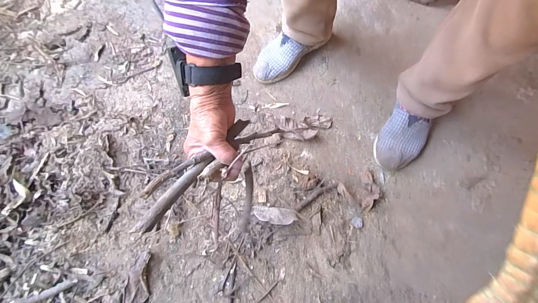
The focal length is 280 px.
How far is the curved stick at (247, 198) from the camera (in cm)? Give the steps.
Opposite edges: (250, 164), (243, 232)
Physical size ≈ 10.7 cm
Size in the image = √((250 - 243)² + (232 - 164)²) = 68 px
Depth = focal length × physical size / size in the image = 280 × 10.7 / 68 = 44.1 cm
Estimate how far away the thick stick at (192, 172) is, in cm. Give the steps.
Opposite edges: (240, 119), (130, 233)
Physical size ≈ 20.4 cm
Size in the image = √((240 - 130)² + (233 - 119)²) = 158 px
Depth = focal length × physical size / size in the image = 280 × 20.4 / 158 = 36.2 cm
